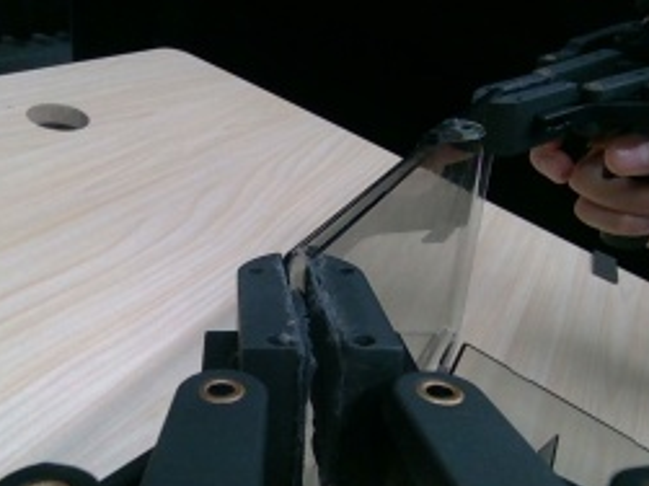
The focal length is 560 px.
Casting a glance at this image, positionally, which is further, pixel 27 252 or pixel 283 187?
pixel 283 187

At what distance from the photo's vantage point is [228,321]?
31.6 cm

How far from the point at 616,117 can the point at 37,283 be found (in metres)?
0.287

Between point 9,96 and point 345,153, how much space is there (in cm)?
30.6

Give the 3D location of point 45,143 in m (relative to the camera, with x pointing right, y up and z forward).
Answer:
(-0.210, 0.076, 0.401)

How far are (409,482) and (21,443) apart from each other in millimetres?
204

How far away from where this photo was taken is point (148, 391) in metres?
0.258

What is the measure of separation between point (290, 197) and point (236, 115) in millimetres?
147

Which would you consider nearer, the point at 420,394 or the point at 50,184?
the point at 420,394

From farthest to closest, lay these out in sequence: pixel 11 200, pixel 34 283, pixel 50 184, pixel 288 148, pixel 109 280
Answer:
pixel 288 148, pixel 50 184, pixel 11 200, pixel 109 280, pixel 34 283

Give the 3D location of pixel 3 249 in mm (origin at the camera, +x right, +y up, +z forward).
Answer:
(-183, -3, 299)

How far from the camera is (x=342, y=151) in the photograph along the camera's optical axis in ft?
1.833

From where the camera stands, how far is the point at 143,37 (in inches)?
54.25

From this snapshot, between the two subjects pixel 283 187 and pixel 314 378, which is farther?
pixel 283 187

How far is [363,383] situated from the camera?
7.8 centimetres

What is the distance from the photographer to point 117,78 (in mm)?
533

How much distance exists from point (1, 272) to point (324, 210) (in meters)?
0.247

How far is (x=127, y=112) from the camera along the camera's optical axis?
0.484 metres

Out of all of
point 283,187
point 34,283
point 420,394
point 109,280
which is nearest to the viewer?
point 420,394

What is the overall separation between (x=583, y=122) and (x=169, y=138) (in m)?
0.326

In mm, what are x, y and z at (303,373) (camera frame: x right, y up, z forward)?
(-3, -19, 80)

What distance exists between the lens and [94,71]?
0.531m

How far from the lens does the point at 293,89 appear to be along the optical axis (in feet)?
3.887
